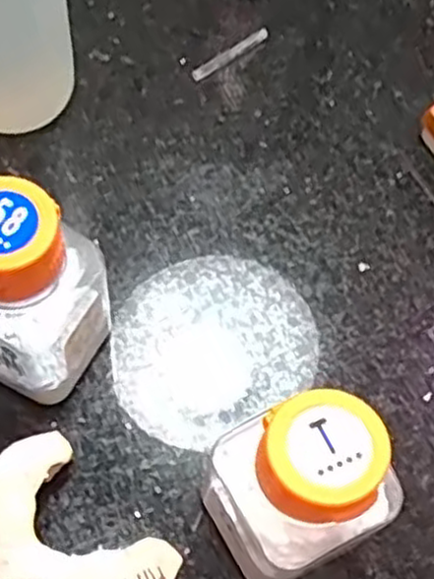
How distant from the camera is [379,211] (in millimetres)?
294

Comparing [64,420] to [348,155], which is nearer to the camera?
[64,420]

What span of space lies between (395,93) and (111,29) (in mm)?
115

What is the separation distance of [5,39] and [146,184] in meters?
0.07

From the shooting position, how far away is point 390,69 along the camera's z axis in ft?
1.08

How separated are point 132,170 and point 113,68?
0.05 m

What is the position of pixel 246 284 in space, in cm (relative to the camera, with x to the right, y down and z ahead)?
(1.0, -0.1, 27.7)

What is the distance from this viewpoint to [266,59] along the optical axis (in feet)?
1.07

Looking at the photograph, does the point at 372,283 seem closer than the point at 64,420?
No

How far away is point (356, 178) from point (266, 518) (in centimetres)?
14.5

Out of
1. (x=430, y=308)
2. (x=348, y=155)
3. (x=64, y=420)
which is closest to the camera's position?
(x=64, y=420)

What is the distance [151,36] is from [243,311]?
0.13m

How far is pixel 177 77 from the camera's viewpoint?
1.048 feet

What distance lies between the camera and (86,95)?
312 mm

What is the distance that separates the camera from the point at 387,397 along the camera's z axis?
0.26 m

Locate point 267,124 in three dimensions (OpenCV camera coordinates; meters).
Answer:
(0.018, -0.061, 0.310)

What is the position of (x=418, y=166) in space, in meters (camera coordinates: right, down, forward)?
(0.074, -0.043, 0.306)

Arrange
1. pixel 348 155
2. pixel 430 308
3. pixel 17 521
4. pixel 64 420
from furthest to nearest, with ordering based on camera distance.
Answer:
pixel 348 155
pixel 430 308
pixel 64 420
pixel 17 521

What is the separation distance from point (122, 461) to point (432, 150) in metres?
0.17

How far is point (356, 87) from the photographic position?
323 millimetres

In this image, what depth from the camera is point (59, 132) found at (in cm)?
30.2

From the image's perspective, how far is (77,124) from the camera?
30.4 cm

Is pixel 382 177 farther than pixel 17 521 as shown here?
Yes
